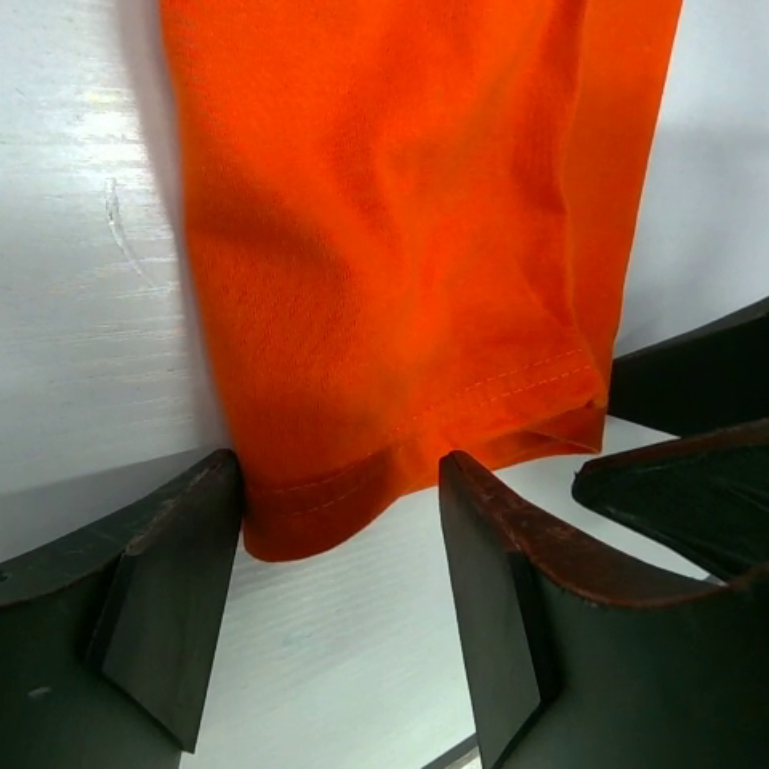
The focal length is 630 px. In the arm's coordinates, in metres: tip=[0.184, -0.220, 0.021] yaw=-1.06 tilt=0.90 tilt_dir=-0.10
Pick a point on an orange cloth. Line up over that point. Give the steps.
Orange cloth: pixel (412, 172)
Where the gripper would land: (333, 461)
Error right in the image ≈ 0.022 m
Error up in the image ≈ 0.067 m
Image right, in the arm's axes = (cos(yaw), sin(yaw)) = (cos(-1.06), sin(-1.06)) = (0.489, -0.872)
Image up, in the arm's axes = (-sin(yaw), cos(yaw)) = (0.872, 0.489)
Move = error right · image right + error up · image up = 0.022 · (0.489, -0.872) + 0.067 · (0.872, 0.489) = (0.069, 0.014) m
New position = tip + move = (0.184, -0.220) + (0.069, 0.014) = (0.253, -0.206) m
Length of the move = √(0.069² + 0.014²) = 0.070 m
Lined up before the move (within 0.02 m)? 0.070 ≥ 0.02, so no
